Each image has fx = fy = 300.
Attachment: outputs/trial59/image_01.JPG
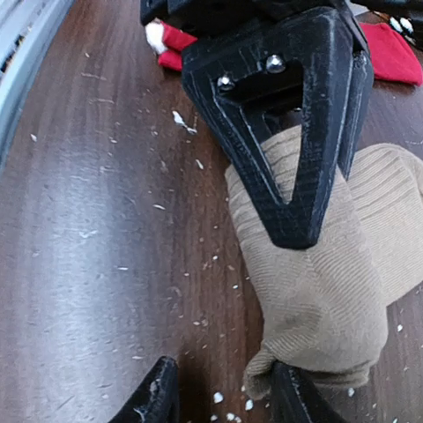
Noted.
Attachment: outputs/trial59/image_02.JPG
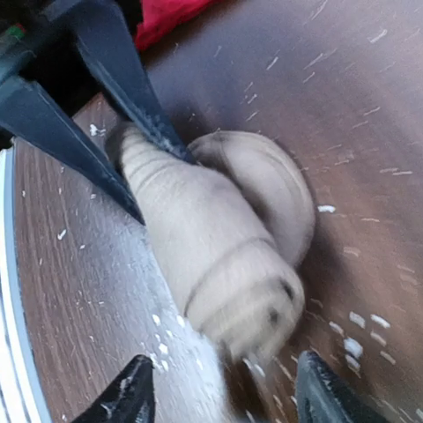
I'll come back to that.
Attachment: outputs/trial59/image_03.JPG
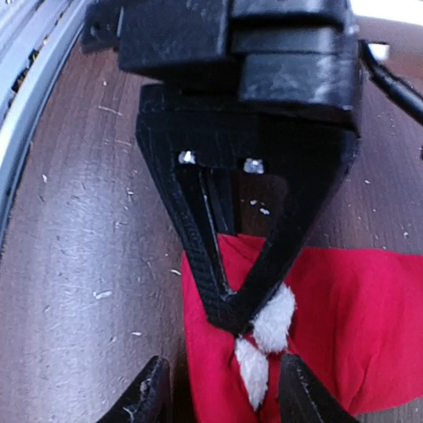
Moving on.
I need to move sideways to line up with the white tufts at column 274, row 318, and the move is 0.017 m to the right.
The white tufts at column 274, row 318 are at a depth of 0.098 m.
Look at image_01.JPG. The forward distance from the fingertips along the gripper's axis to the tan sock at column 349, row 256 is 0.018 m.
